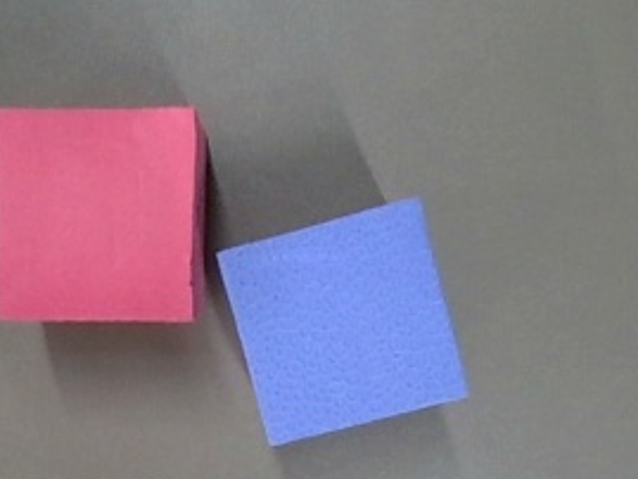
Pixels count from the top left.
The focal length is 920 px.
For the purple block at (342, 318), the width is 2.4 in.
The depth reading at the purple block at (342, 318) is 10.6 in.
